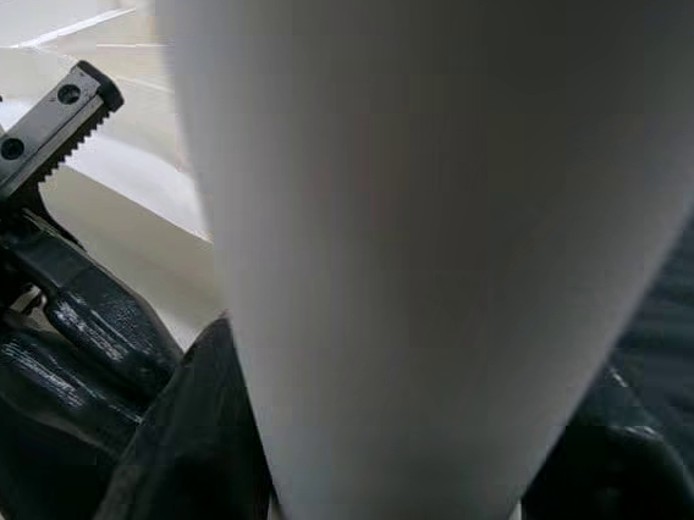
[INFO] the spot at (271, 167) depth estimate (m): 0.047
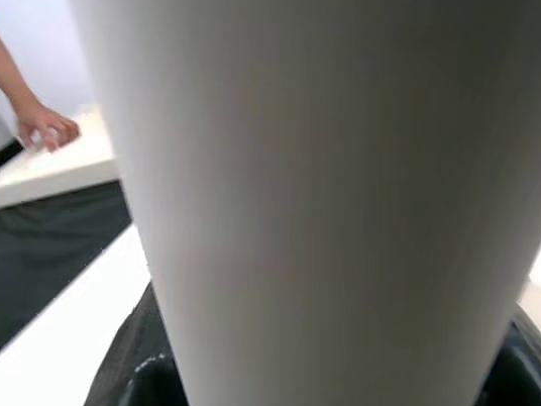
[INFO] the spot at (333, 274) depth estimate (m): 0.047
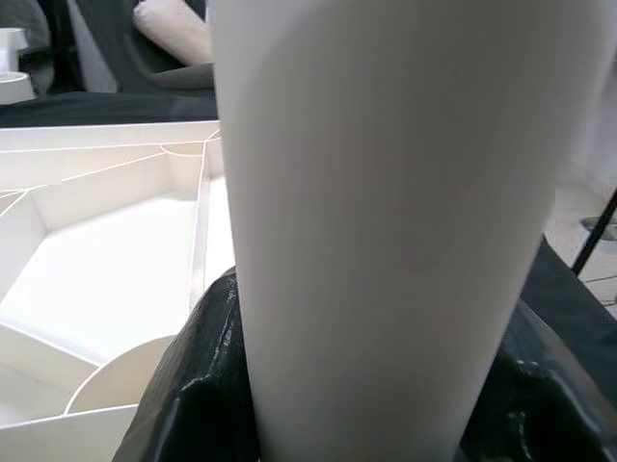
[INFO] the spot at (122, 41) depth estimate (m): 0.877
